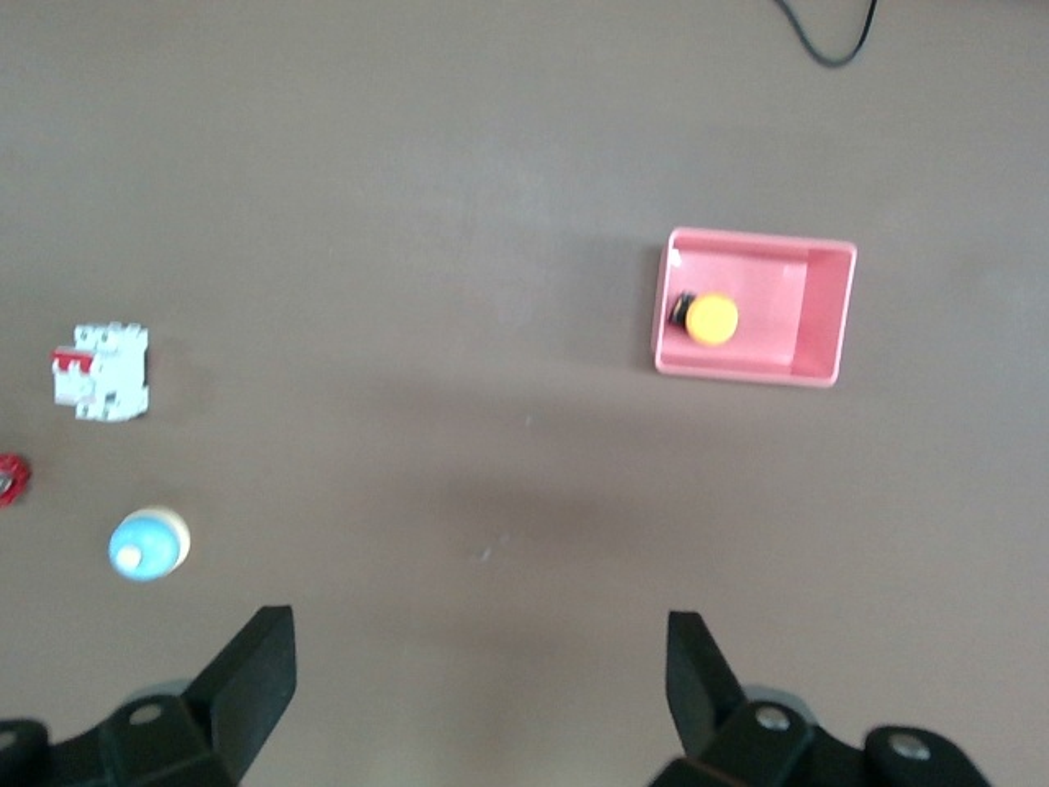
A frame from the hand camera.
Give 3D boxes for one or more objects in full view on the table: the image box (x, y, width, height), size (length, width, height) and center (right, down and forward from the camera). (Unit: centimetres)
white circuit breaker: [51, 323, 98, 98], [8.0, 4.4, 7.1], [-35.6, -1.9, 54.1] cm

